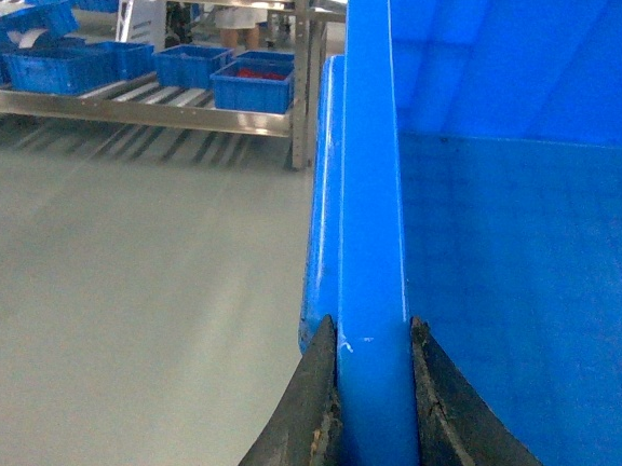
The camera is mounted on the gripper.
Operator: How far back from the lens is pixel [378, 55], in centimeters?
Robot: Depth: 13.5 centimeters.
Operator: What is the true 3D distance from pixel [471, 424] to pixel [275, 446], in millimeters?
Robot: Looks like 30 millimeters.
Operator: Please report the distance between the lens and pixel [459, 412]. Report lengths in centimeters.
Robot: Maybe 6.8 centimeters.
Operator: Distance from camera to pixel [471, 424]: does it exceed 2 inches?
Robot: yes
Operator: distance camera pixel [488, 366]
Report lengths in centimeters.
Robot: Approximately 23.4 centimeters.
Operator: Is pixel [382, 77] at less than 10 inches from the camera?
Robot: yes
